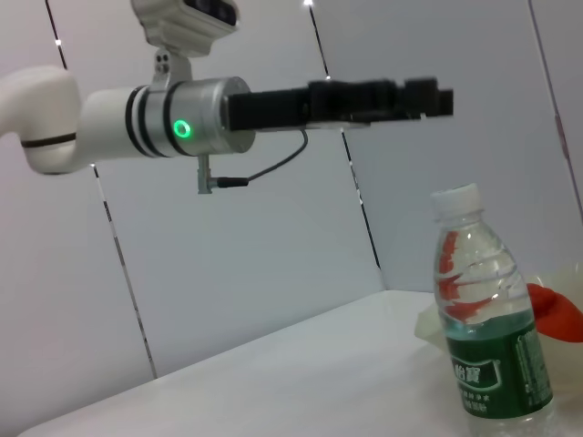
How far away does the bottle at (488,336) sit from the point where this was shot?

35.2 cm

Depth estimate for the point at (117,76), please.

80.0 cm

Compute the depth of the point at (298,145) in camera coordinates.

90.3 cm

